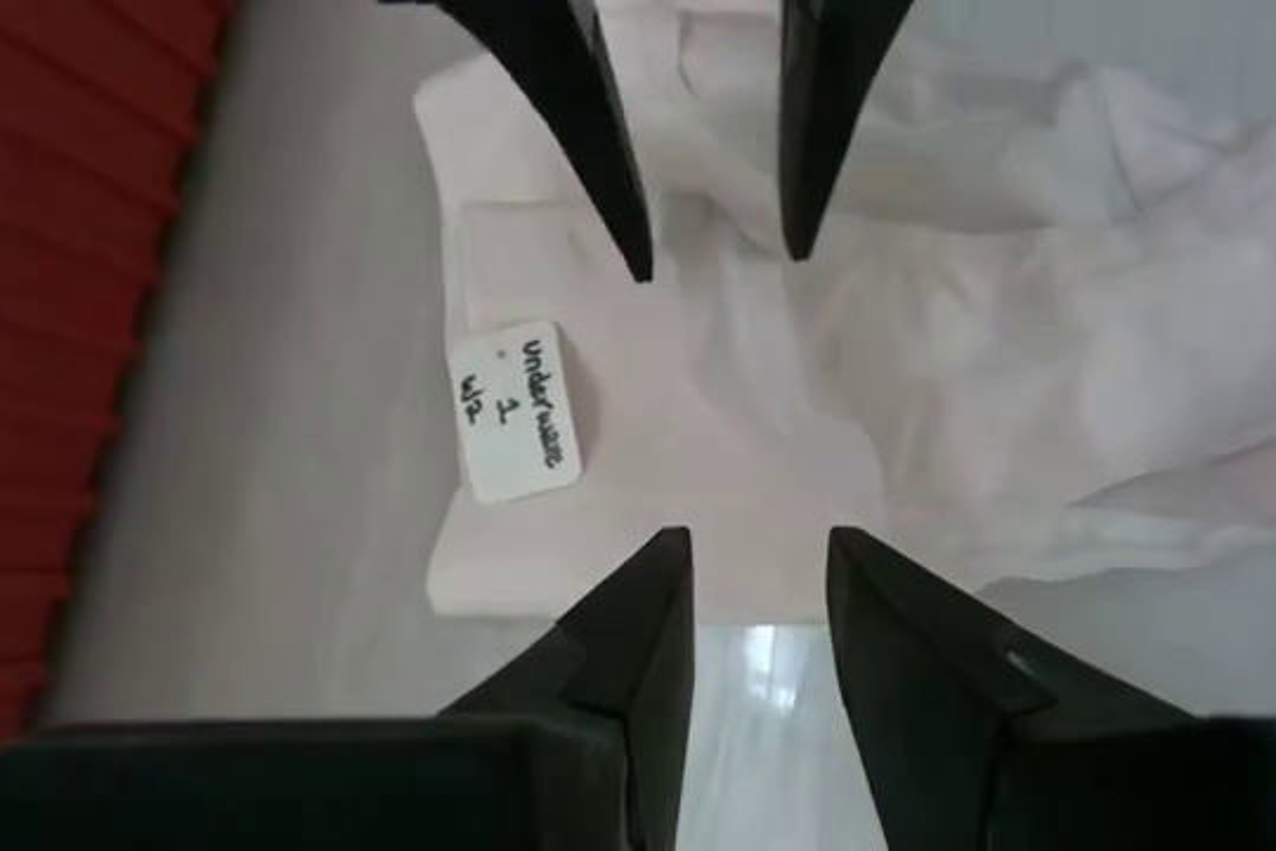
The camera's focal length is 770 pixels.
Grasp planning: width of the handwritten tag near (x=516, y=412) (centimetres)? It measures about 3.3 cm.
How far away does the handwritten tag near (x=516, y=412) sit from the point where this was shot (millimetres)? 210 mm.
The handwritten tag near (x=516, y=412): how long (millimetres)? 48 mm end to end.
